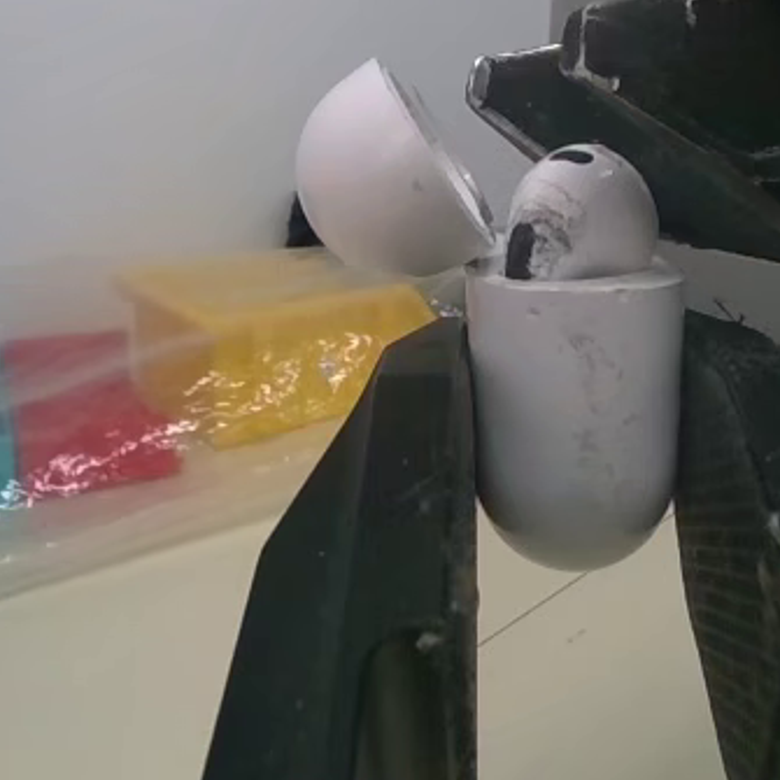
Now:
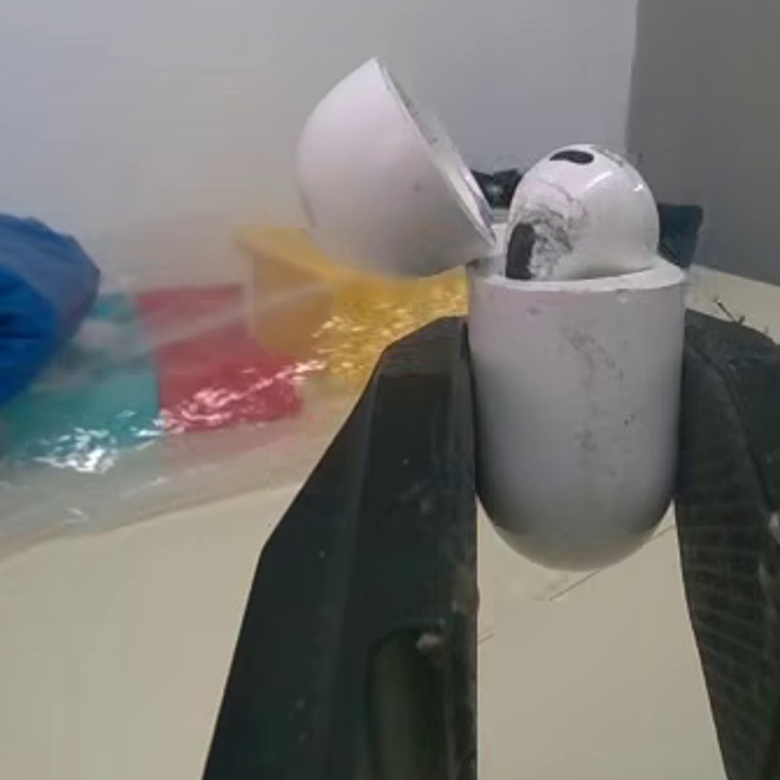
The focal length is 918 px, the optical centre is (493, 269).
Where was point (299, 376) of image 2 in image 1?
[168, 438]
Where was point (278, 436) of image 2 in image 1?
[145, 504]
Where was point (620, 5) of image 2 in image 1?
[530, 42]
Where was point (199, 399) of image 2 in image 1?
[54, 466]
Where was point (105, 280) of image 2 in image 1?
out of view
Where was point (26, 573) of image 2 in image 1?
out of view
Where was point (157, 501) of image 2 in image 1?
[1, 583]
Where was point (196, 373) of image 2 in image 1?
[53, 438]
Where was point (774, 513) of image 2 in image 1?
on the gripper
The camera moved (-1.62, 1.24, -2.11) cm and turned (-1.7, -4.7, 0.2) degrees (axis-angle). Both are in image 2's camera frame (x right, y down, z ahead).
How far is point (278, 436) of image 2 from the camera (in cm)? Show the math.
Same point in image 1: (145, 504)
Lens distortion: small
Without the rotation = (145, 504) rotated by (1.7, 4.7, -0.2) degrees = (232, 470)
Shift in x = 232 - 278 = -46 px
Pixels from centre = 232 - 493 = -261 px
Depth = (focal length * move right - pixels from centre * move ahead) / shift = (918 * (-1.62) - (-261) * (-2.11)) / (-46) = (-1487.16 - 550.71) / (-46) = -2037.87 / (-46) = 44.3 cm
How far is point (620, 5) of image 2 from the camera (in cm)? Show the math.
Same point in image 1: (530, 42)
Lens distortion: small
Without the rotation = (530, 42) rotated by (1.7, 4.7, -0.2) degrees = (606, 11)
Shift in x = 606 - 620 = -14 px
Pixels from centre = 606 - 493 = 113 px
Depth = (focal length * move right - pixels from centre * move ahead) / shift = (918 * (-1.62) - 113 * (-2.11)) / (-14) = (-1487.16 - (-238.43)) / (-14) = -1248.73 / (-14) = 89.2 cm
